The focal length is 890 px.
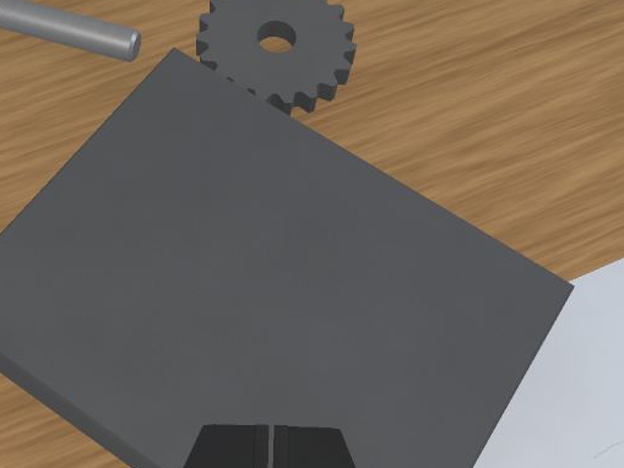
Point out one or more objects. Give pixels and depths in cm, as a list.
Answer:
- gear (287,20): 28.3 cm
- box (255,298): 22.0 cm

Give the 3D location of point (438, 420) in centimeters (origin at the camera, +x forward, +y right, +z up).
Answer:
(21.1, 3.0, -4.4)

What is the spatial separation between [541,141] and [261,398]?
0.428 feet

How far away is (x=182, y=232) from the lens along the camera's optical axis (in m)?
0.23

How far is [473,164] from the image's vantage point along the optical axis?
276mm

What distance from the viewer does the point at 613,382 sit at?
0.25 m

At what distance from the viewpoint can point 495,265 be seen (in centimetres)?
23.1

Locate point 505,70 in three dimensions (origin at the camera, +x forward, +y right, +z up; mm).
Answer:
(294, 63, 53)

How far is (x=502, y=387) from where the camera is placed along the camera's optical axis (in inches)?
8.53

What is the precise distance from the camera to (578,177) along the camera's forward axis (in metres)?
0.28

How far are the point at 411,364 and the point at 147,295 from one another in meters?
0.07

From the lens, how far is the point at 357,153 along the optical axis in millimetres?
273

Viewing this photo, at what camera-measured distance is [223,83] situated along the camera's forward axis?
0.25m
